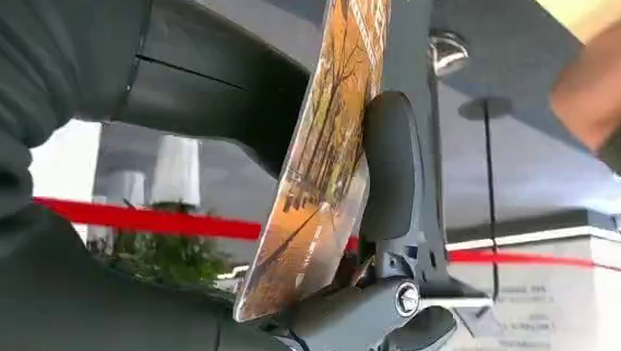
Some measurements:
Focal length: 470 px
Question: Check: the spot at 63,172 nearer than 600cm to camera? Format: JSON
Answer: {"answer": true}

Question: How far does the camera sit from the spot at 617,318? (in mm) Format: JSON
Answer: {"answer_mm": 4447}

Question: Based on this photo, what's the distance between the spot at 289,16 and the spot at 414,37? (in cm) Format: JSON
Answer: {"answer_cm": 54.8}

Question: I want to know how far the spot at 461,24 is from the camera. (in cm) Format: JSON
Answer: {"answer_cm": 176.3}

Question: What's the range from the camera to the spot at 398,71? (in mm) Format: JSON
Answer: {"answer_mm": 1394}

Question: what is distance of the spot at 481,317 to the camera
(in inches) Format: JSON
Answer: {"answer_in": 88.9}

